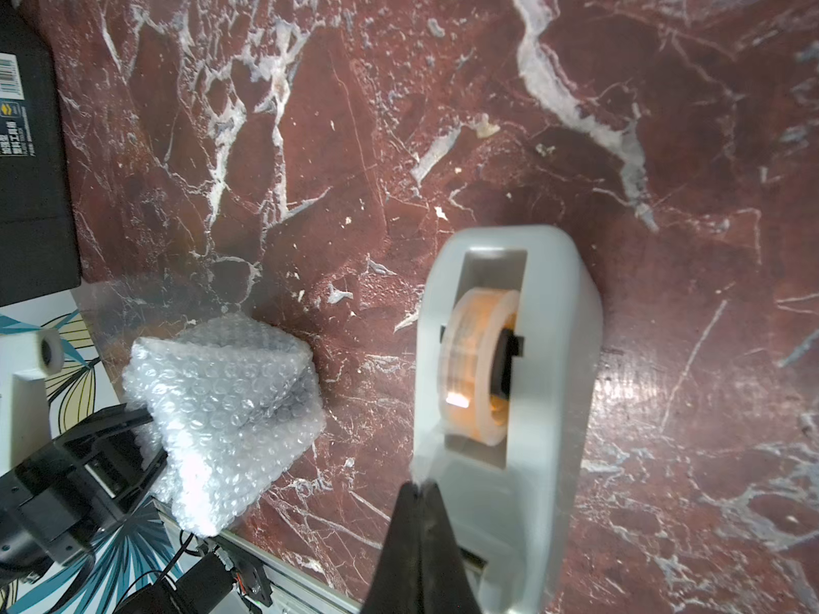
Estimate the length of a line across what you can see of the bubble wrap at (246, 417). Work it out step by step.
True span ~ 13.6 cm
Endpoints: (143, 445), (320, 398)
Span in pixels = sqrt((320 - 143)**2 + (445 - 398)**2) = 183 px
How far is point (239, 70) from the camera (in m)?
0.228
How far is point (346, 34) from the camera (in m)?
0.180
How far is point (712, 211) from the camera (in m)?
0.124
